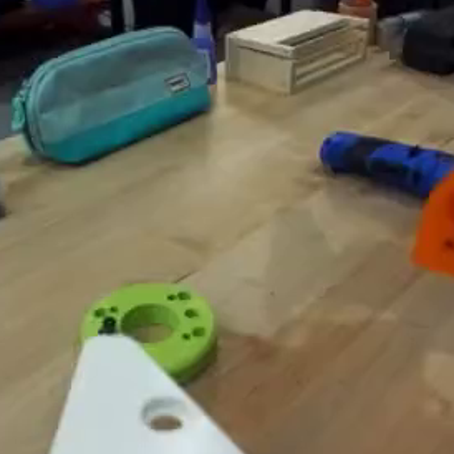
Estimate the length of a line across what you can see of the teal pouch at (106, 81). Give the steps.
Real size ~ 10.2 cm
Opposite edges: (91, 45), (131, 141)
Size in the image = sqrt((131 - 91)**2 + (141 - 45)**2) = 104 px
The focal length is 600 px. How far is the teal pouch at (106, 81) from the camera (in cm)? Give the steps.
Distance = focal length * real size / size in the image = 600 * 10.2 / 104 = 58.8 cm
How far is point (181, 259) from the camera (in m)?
0.490
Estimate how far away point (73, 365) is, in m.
0.394
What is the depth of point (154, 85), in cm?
67.2
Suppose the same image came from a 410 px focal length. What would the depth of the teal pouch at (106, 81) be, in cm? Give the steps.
Distance = focal length * real size / size in the image = 410 * 10.2 / 104 = 40.2 cm
